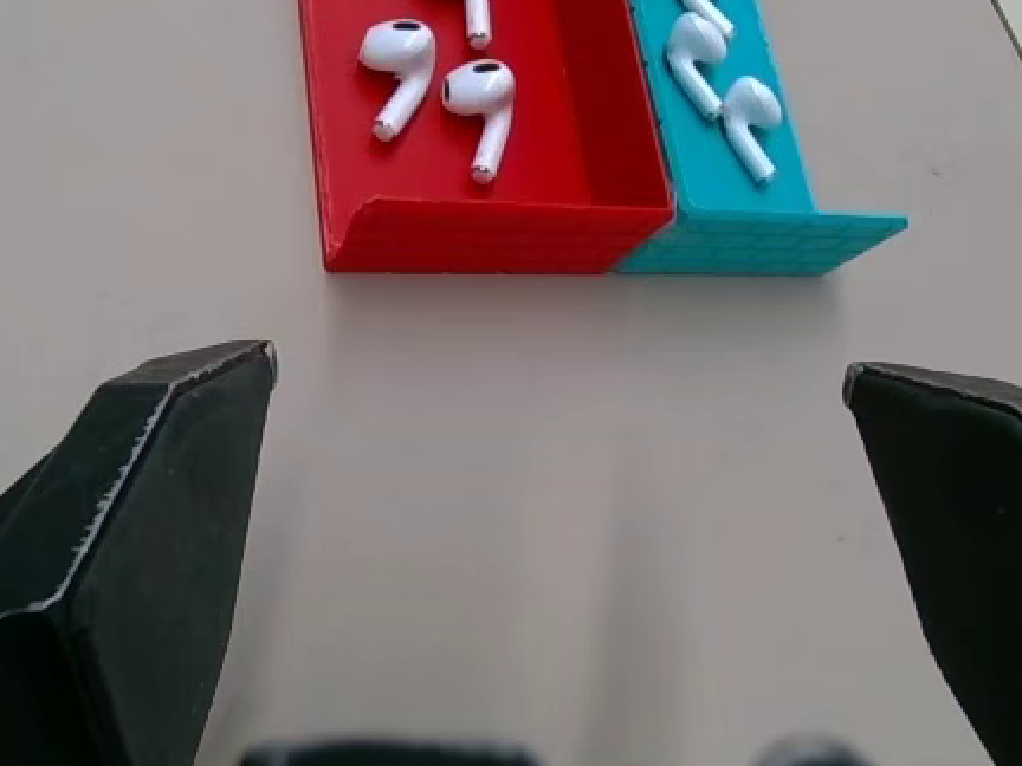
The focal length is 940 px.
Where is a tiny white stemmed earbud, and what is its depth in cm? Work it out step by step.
Location: (398, 46)
Endpoints: (397, 22), (397, 135)
Span in the image = 135 - 22 = 113 px
Real span ≈ 2.7 cm
Distance = focal length × real span / span in the image = 940 × 2.7 / 113 = 22.5 cm
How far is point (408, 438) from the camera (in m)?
0.197
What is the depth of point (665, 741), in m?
0.193
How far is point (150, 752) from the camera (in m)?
0.067
